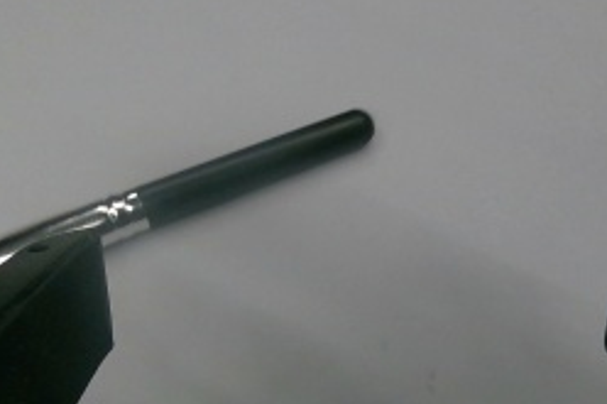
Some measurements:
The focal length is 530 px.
Prompt: When the black handle is dragged toward the photo's centre, which side of it leads, right or left?
Response: right

Prompt: If a hand at the photo's centre retreats from the black handle, does it go left or right?
Response: right

